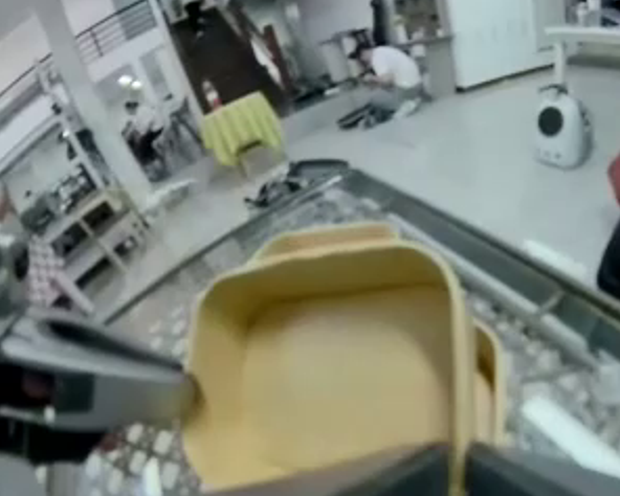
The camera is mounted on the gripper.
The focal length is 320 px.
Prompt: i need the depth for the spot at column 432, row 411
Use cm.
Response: About 11.6 centimeters

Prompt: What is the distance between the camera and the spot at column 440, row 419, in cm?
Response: About 11.2 centimeters

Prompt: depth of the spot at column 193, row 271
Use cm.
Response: About 55.0 centimeters

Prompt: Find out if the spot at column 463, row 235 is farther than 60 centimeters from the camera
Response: No

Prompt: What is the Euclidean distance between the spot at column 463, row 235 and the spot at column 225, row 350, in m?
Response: About 0.254 meters

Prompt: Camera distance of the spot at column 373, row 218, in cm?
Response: About 43.5 centimeters

